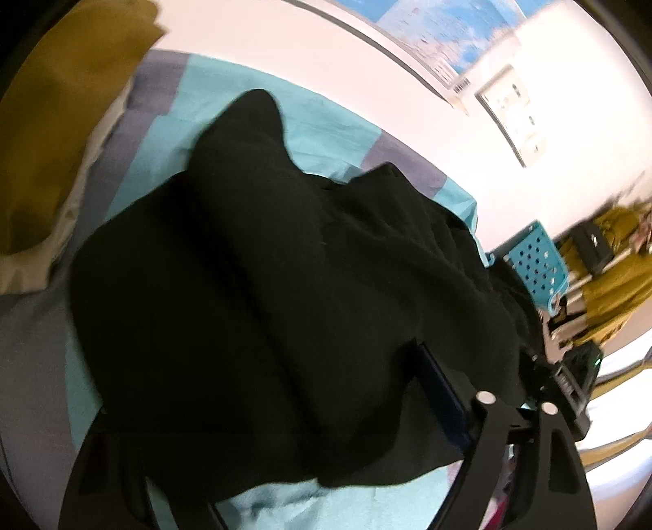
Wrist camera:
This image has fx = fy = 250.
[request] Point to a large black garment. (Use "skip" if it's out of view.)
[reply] [265, 265]
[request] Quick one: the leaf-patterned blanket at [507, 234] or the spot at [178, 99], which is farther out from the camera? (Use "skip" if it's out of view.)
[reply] skip
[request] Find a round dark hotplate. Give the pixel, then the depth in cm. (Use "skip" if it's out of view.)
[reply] skip
